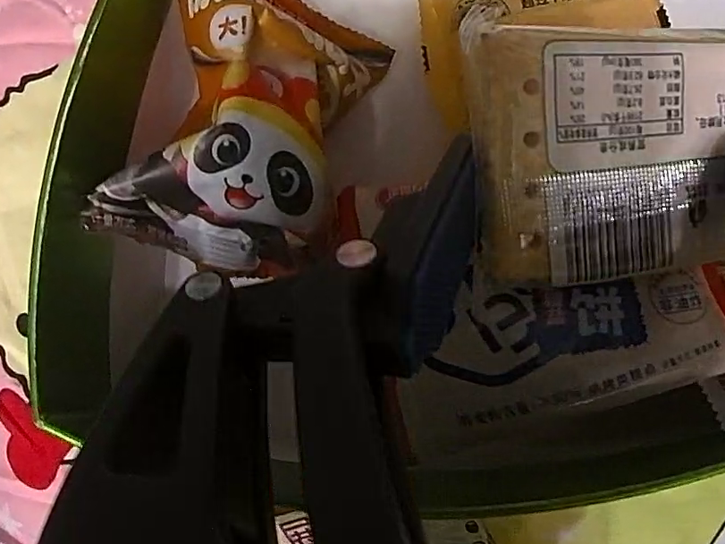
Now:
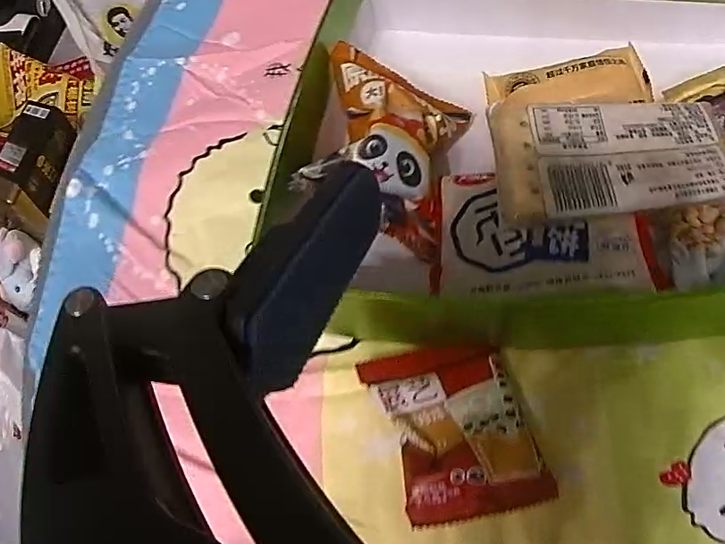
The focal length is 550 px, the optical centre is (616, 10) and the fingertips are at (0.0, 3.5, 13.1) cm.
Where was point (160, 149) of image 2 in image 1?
out of view
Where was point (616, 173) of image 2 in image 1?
[682, 203]
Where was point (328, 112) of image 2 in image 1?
[160, 50]
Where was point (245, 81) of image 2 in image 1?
out of view
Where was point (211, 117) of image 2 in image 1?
[17, 36]
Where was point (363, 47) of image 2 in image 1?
out of view
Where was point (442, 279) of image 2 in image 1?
[403, 400]
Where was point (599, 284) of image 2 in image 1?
[671, 380]
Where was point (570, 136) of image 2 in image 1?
[618, 122]
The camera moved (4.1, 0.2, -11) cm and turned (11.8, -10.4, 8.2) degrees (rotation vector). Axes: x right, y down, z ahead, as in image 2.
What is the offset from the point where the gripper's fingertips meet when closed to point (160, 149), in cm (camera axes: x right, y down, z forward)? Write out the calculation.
Match in image 1: out of view, so can't triangulate
Depth ≈ 21.5 cm
Right of the camera ≈ -24.9 cm
Down from the camera ≈ 7.6 cm
Offset = (right, down, depth) - fingertips = (-24.9, 7.6, 21.5) - (0.0, 3.5, 13.1) = (-24.9, 4.1, 8.4) cm
Would the fingertips close on that exact spot? no
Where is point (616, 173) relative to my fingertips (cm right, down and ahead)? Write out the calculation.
Match in image 1: (682, 203)
Lens distortion: small
Without the rotation = (682, 203) rotated by (-11.8, 10.4, -8.2) degrees = (840, 334)
Parallax in x = 840 - 616 = 224 px
Pixels from centre = 840 - 616 = 224 px
Depth = (focal length × move right - pixels from centre × move ahead) / parallax = (550 × 4.1 - 224 × (-11)) / 224 = (2255 - (-2464)) / 224 = 4719 / 224 = 21.1 cm
Right of the camera = (x - centre x) × depth / focal length = (616 - 616) × 21.1 / 550 = 0.0 cm
Down from the camera = (y - centre y) × depth / focal length = (173 - 10) × 21.1 / 550 = 6.3 cm
Offset = (right, down, depth) - fingertips = (0.0, 6.3, 21.1) - (0.0, 3.5, 13.1) = (0.0, 2.8, 8.0) cm
Would the fingertips close on that exact spot? no
